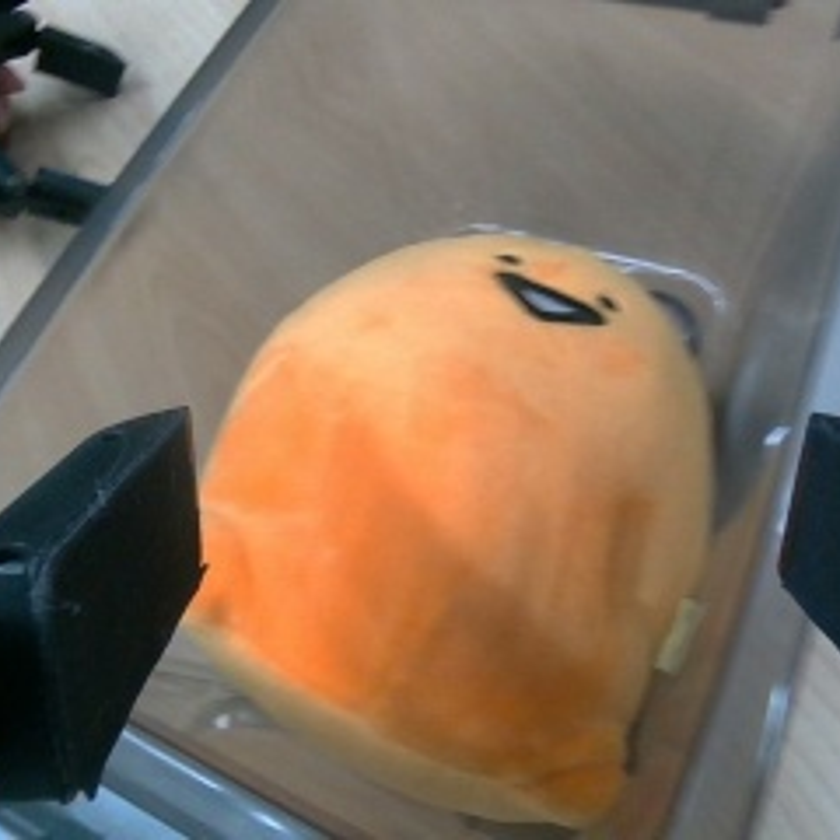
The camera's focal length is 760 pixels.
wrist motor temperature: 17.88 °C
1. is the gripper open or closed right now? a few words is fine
it's open
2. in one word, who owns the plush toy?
unknown
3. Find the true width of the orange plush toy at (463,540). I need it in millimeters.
114
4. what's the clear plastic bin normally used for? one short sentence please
it's normally used for holding or storing things.
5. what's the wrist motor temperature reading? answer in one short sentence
the wrist motor temperature reads 17.88 °C.
